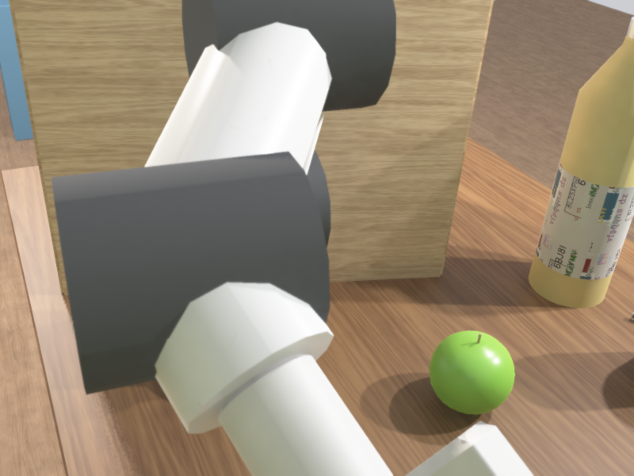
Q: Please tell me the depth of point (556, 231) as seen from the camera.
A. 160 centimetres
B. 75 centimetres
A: B
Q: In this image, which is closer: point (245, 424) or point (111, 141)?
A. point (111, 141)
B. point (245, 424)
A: B
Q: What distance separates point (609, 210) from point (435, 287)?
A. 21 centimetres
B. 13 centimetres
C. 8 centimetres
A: A
